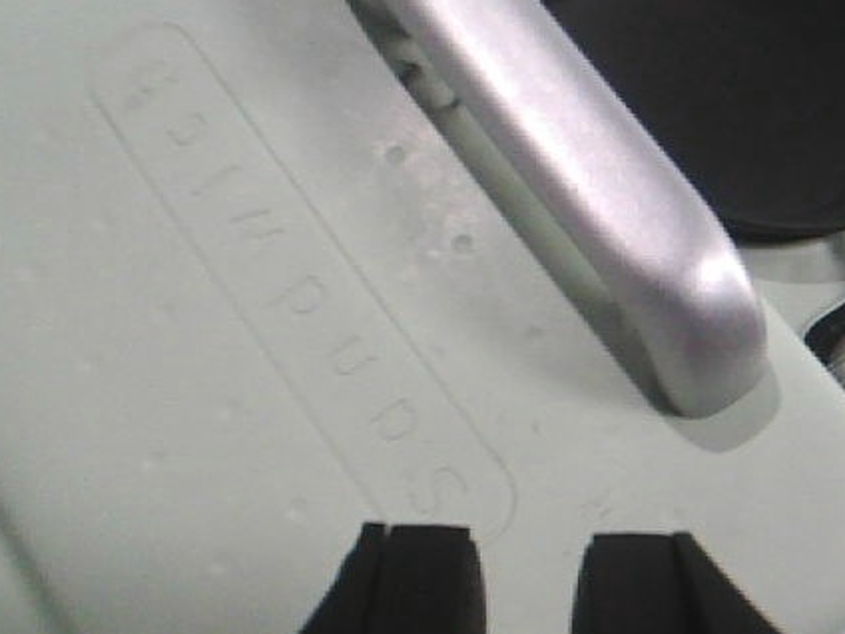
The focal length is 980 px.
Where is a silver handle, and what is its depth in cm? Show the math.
Pixel: (668, 260)
Edge pixels: (518, 172), (615, 95)
Size in the image = √((615 - 518)² + (172 - 95)²) = 124 px
Physical size ≈ 2.4 cm
Depth = focal length · physical size / size in the image = 980 · 2.4 / 124 = 19.0 cm
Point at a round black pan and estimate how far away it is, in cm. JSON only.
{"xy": [810, 68], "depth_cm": 34.9}
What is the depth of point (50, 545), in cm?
21.6
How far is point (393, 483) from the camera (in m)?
0.209
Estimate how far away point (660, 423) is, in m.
0.207
